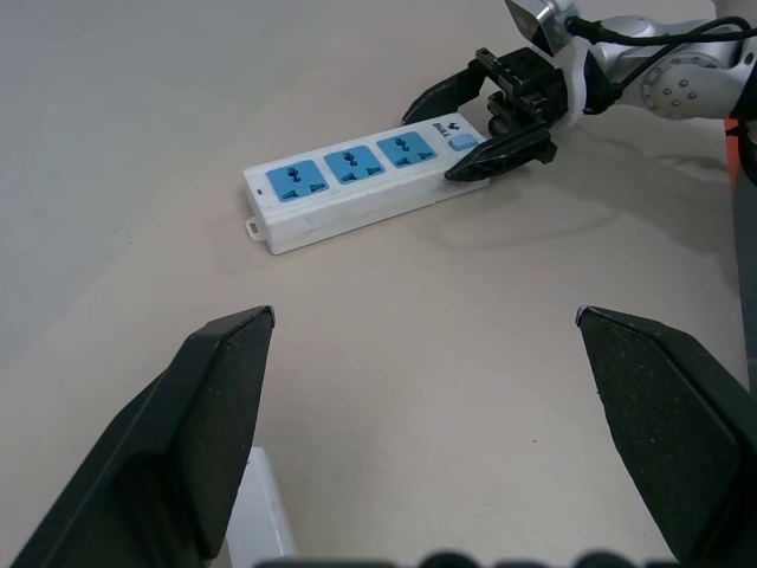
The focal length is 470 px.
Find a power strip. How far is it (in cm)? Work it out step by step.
Position in the image: (309, 198)
Edge pixels: (254, 213), (469, 152)
Apparent span = sqrt((469 - 254)^2 + (213 - 152)^2) = 223 px
Real span ≈ 15.7 cm
Distance from the camera = focal length * real span / apparent span = 470 * 15.7 / 223 = 33.1 cm
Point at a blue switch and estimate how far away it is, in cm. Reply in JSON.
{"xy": [461, 142], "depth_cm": 33.8}
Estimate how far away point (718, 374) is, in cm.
6.8
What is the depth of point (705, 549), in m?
0.065
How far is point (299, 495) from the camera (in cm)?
22.2
